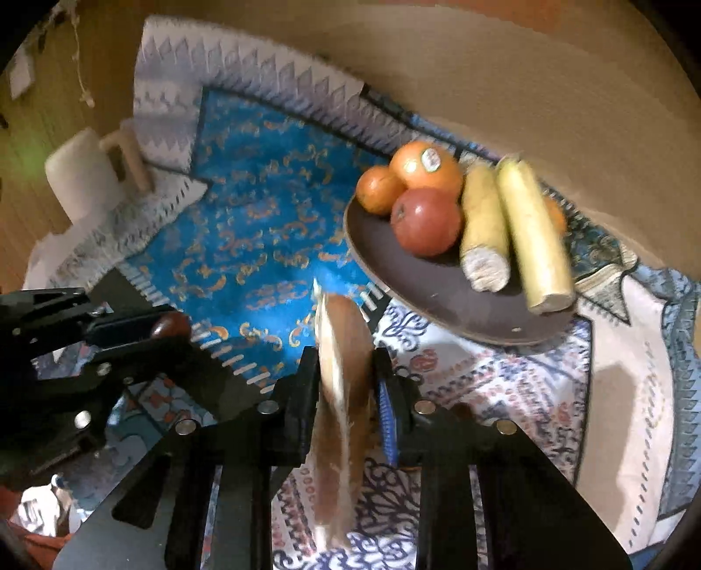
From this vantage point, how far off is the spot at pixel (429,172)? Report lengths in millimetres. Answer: Looks like 181 mm.
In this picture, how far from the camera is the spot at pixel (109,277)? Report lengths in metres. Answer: Approximately 0.179 m.
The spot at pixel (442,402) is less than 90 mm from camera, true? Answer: nope
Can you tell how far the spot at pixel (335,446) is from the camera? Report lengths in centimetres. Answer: Approximately 9.6 cm.
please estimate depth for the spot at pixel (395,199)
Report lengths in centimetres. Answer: It's about 18.6 cm away.
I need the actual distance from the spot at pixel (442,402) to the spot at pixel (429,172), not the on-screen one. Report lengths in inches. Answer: Best guess: 6.2 in.
